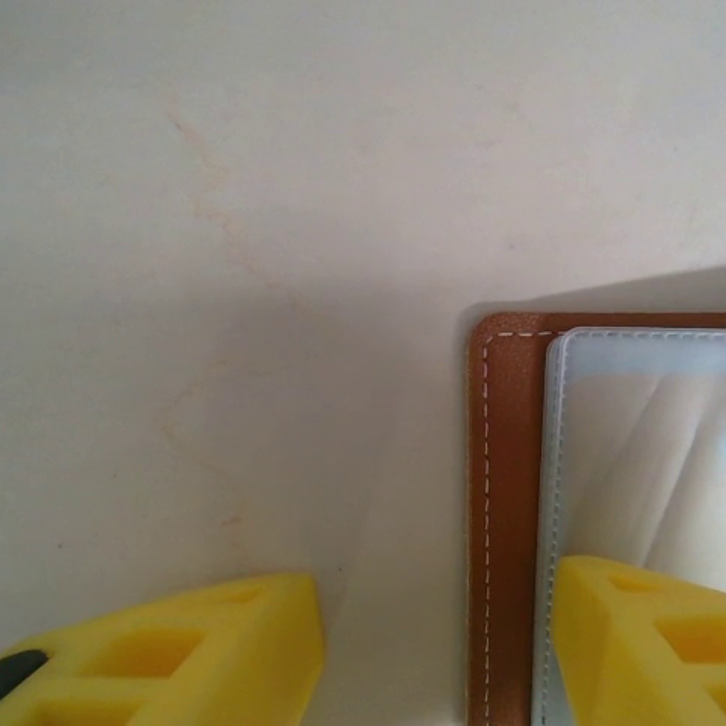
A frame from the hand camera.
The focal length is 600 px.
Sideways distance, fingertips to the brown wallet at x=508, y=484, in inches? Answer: Maybe 0.5 inches to the right.
